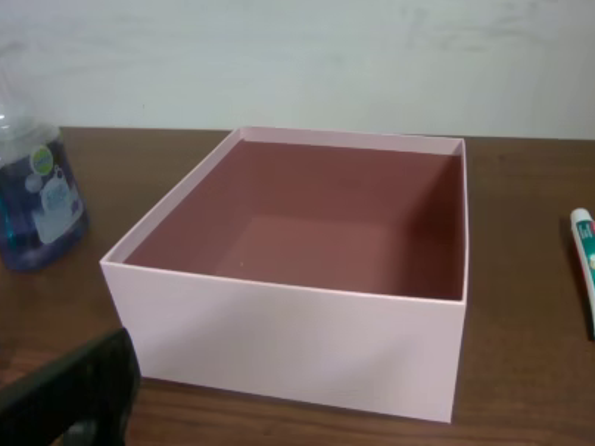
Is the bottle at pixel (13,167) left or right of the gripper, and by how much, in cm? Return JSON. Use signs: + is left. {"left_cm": 26.7}
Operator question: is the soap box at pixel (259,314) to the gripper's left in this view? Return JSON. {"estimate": true}
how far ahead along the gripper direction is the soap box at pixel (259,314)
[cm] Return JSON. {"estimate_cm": 12.1}
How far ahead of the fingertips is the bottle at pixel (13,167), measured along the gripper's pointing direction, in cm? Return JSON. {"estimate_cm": 25.5}
